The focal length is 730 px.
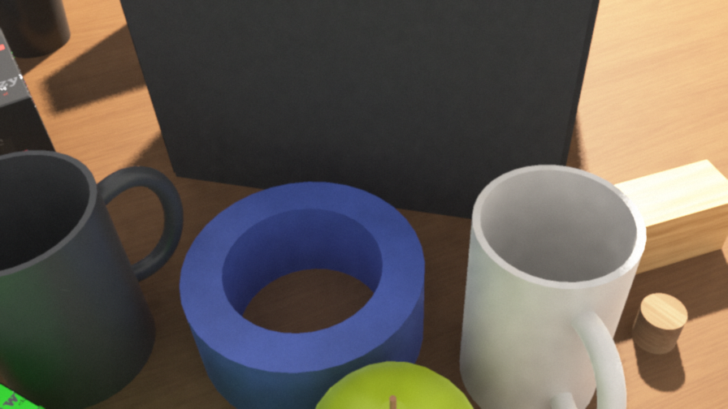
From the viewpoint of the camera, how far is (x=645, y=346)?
358mm

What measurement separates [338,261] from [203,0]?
5.98 inches

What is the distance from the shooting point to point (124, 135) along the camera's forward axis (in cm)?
49.6

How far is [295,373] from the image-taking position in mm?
306

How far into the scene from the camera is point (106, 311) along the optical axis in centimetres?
32.6

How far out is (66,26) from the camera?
576 mm

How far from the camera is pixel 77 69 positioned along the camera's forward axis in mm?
554

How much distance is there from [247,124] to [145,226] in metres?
0.088

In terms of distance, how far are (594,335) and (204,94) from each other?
250 mm

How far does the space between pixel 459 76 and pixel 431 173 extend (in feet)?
0.224

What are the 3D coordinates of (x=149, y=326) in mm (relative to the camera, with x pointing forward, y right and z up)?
(370, -108, -62)

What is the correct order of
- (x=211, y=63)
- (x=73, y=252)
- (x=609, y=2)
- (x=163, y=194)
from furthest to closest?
(x=609, y=2)
(x=211, y=63)
(x=163, y=194)
(x=73, y=252)

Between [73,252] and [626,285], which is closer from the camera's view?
[626,285]

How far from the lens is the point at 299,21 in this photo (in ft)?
1.177

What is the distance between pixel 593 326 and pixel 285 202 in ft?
0.565

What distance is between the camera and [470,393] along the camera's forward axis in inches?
13.62

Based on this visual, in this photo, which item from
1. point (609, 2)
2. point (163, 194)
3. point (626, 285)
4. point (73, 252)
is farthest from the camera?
point (609, 2)

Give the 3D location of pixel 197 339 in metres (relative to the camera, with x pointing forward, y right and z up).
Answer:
(0.330, -0.075, -0.061)

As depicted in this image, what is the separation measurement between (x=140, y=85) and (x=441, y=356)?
12.26 inches

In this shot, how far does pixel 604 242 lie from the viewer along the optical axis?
31.2 centimetres

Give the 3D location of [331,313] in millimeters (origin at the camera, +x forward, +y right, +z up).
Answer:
(385, -17, -57)

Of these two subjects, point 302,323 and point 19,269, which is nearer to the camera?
point 19,269

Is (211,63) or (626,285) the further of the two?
(211,63)
